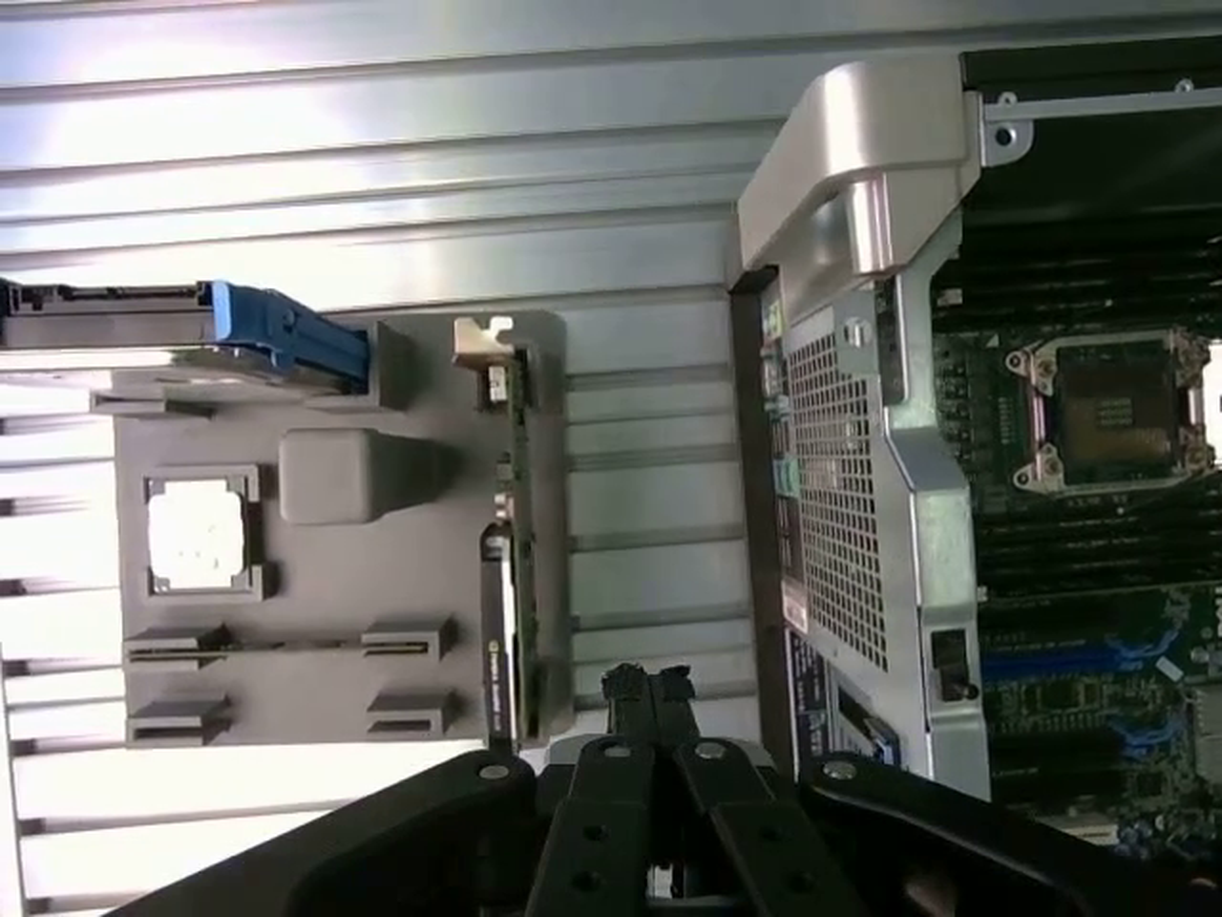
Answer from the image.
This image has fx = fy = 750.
camera range to the motherboard:
35.5 centimeters
camera range to the CPU socket at 1114,400:
35.5 centimeters
the CPU socket at 1114,400 physical width:
8.3 centimeters
3D distance between the motherboard at 1075,333 and the CPU socket at 1114,400:
3.7 centimeters
